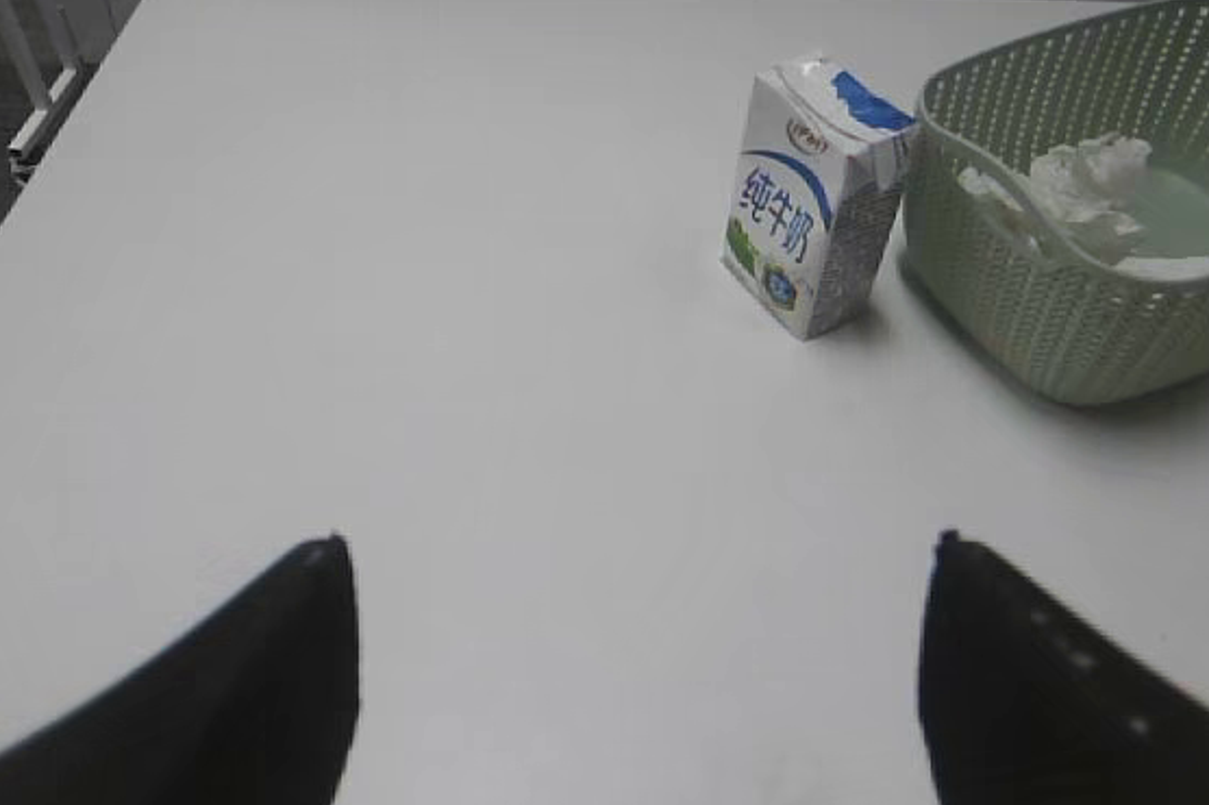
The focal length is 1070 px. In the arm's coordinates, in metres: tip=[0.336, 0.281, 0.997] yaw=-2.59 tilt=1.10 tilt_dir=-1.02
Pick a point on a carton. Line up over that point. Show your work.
Carton: at (814, 196)
Where the gripper would land: below the picture
Offset right in the picture ≈ 0.076 m
Offset up in the picture ≈ 0.262 m
Picture right, in the arm's axes = (cos(yaw), sin(yaw)) = (cos(-2.59), sin(-2.59)) = (-0.852, -0.524)
Picture up, in the arm's axes = (-sin(yaw), cos(yaw)) = (0.524, -0.852)
Move = offset right * picture right + offset up * picture up = 0.076 * (-0.852, -0.524) + 0.262 * (0.524, -0.852) = (0.073, -0.263) m
New position = tip + move = (0.336, 0.281) + (0.073, -0.263) = (0.409, 0.018) m
Distance to move = sqrt(0.073^2 + (-0.263)^2) = 0.273 m
Lined up before moving (within 0.02 m)? 0.273 >= 0.02, so no
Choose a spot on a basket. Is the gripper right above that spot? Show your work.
Basket: at (1103, 218)
Where the gripper would land: below the picture
Offset right in the picture ≈ 0.207 m
Offset up in the picture ≈ 0.289 m
Picture right, in the arm's axes = (cos(yaw), sin(yaw)) = (cos(-2.59), sin(-2.59)) = (-0.852, -0.524)
Picture up, in the arm's axes = (-sin(yaw), cos(yaw)) = (0.524, -0.852)
Move = offset right * picture right + offset up * picture up = 0.207 * (-0.852, -0.524) + 0.289 * (0.524, -0.852) = (-0.025, -0.355) m
New position = tip + move = (0.336, 0.281) + (-0.025, -0.355) = (0.311, -0.074) m
Distance to move = sqrt((-0.025)^2 + (-0.355)^2) = 0.356 m
Lined up (within 0.02 m)? 0.356 >= 0.02, so no
